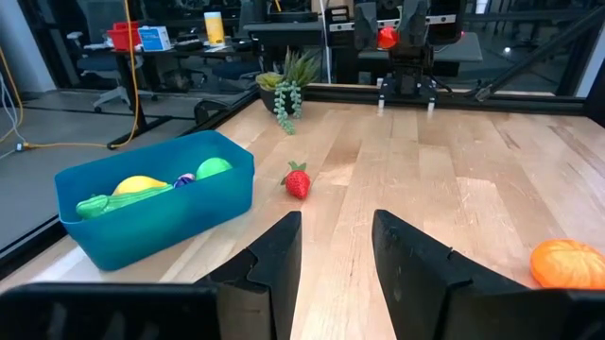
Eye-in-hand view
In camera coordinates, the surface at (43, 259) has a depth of 12 in.
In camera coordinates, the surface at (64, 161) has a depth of 92 in.
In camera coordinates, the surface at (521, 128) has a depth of 22 in.
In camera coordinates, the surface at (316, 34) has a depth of 39 in.
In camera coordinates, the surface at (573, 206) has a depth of 14 in.
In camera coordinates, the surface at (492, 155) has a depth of 18 in.
